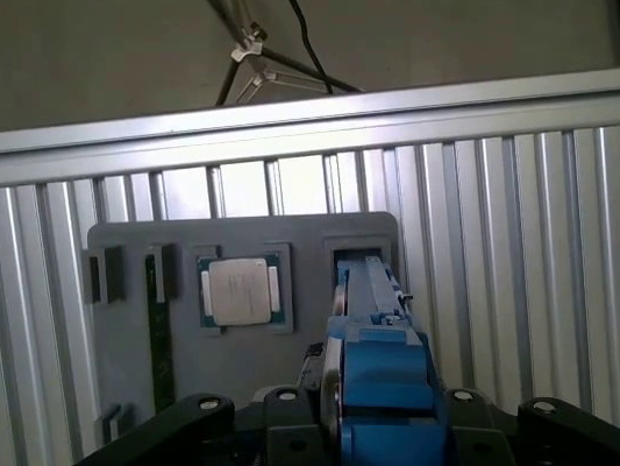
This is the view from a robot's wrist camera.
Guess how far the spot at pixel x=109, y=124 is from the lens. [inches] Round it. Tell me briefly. Along the camera's viewing axis, the spot at pixel x=109, y=124 is 12 inches out.
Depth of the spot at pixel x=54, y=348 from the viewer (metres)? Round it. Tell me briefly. Along the camera's viewing axis, the spot at pixel x=54, y=348 is 0.32 metres out.
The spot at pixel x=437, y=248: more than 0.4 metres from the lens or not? No
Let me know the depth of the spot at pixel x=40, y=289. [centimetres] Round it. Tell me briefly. Relative to the camera, the spot at pixel x=40, y=289 sits at a depth of 32 centimetres.
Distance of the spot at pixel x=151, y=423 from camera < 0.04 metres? No
